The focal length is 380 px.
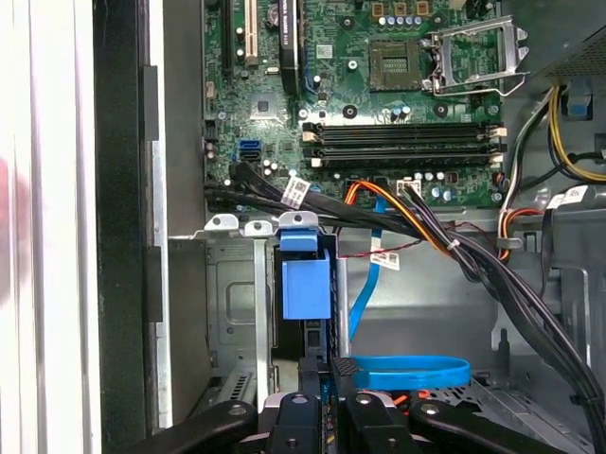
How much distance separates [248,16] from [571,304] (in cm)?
33.9

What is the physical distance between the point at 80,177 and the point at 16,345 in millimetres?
158

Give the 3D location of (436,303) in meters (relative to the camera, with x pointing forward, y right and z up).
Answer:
(0.323, 0.118, -0.062)

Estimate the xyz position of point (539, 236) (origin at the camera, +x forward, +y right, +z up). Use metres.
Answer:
(0.252, 0.162, -0.004)

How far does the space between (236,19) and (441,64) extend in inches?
6.76

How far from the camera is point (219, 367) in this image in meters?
0.317

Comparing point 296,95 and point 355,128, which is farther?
point 355,128

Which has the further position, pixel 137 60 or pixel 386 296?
pixel 386 296

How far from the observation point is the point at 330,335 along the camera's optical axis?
0.176 meters

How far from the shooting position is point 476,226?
0.312 meters

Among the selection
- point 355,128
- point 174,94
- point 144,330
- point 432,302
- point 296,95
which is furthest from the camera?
point 432,302

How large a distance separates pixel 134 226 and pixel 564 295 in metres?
0.315

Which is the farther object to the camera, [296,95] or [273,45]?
[273,45]

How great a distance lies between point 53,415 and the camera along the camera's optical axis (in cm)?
32.5

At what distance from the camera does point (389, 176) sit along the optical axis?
29.9 centimetres

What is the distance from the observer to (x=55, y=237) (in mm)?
327

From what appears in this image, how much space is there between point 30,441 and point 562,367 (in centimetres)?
41.1

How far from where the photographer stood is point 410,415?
0.107 m

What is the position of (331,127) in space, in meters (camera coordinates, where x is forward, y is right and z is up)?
(0.303, 0.025, 0.084)

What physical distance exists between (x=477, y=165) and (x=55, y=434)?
1.406 feet

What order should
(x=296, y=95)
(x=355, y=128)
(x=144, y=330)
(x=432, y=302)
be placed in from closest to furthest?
1. (x=144, y=330)
2. (x=296, y=95)
3. (x=355, y=128)
4. (x=432, y=302)

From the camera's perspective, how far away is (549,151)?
287mm

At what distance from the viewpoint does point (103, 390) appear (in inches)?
5.90
